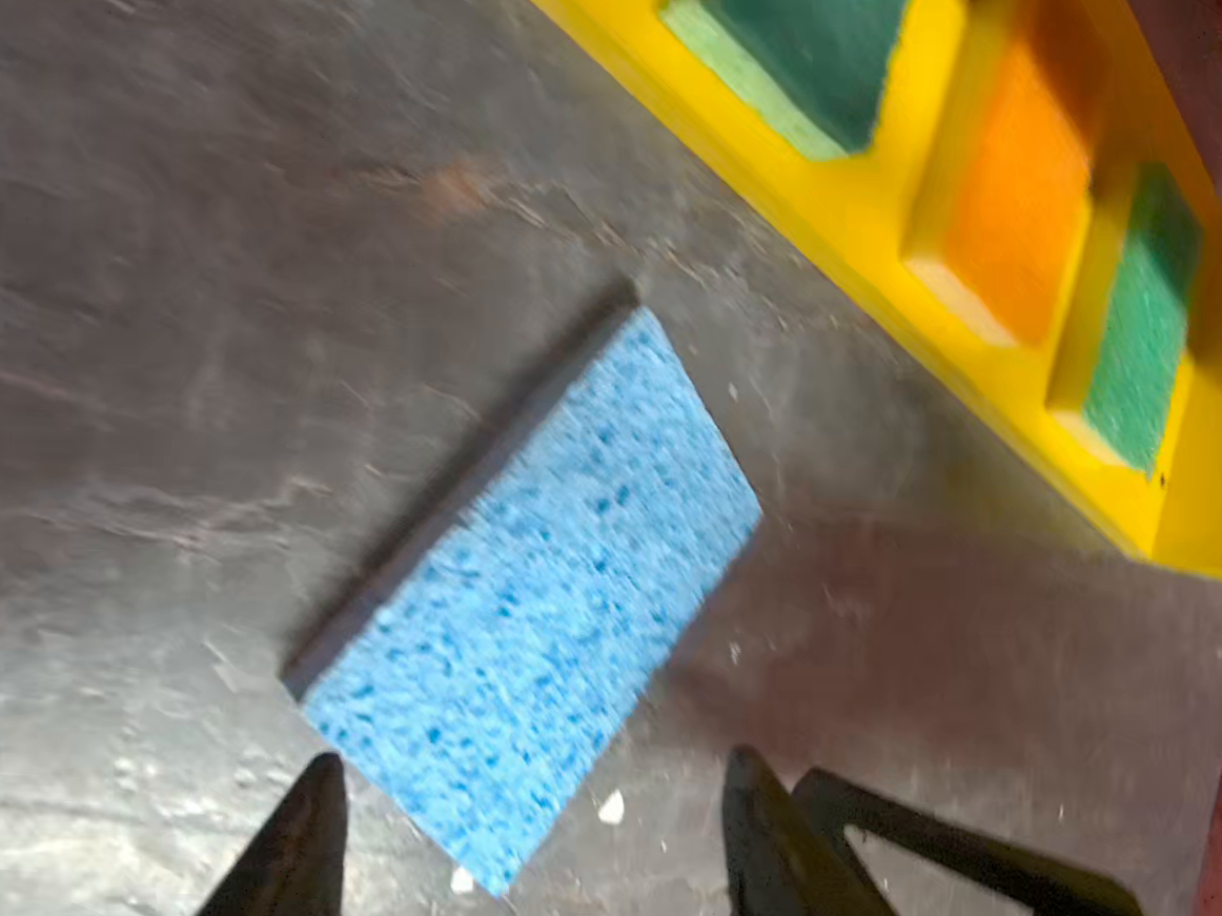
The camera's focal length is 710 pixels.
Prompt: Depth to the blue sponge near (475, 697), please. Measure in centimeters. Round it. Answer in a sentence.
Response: Along the camera's viewing axis, the blue sponge near (475, 697) is 17 centimeters out.

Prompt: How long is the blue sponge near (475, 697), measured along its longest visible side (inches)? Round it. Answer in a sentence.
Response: Along its longest axis, the blue sponge near (475, 697) measures 5 inches.

